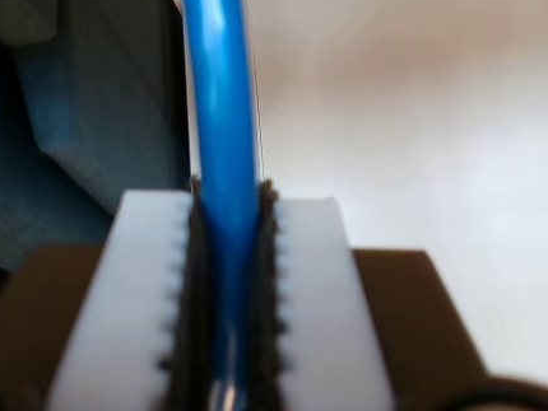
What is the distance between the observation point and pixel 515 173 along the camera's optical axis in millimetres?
1803

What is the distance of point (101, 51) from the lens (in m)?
1.297

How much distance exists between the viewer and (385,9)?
1.967 meters

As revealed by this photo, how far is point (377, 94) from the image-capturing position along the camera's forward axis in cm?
191.1

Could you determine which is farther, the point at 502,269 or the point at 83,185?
the point at 502,269

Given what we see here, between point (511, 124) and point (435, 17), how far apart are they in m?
0.332

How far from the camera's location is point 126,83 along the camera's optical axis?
141.4cm

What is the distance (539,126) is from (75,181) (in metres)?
1.111

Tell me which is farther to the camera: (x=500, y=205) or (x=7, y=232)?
(x=500, y=205)

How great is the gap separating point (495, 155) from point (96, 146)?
3.282 ft

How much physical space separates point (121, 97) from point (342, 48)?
76.1 centimetres

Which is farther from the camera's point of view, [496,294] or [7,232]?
[496,294]

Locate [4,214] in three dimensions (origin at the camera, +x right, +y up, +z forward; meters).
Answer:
(-0.371, -0.012, 1.063)

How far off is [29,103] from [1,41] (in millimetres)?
94

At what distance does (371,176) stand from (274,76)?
364 mm

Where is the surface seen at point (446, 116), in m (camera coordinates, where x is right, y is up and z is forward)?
(0.410, 0.212, 1.866)

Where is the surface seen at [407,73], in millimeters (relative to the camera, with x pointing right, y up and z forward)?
(324, 323, 1911)

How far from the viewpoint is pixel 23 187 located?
1.082m

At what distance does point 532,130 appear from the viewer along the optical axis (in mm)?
1820

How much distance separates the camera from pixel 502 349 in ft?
5.646

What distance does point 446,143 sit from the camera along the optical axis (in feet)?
6.065
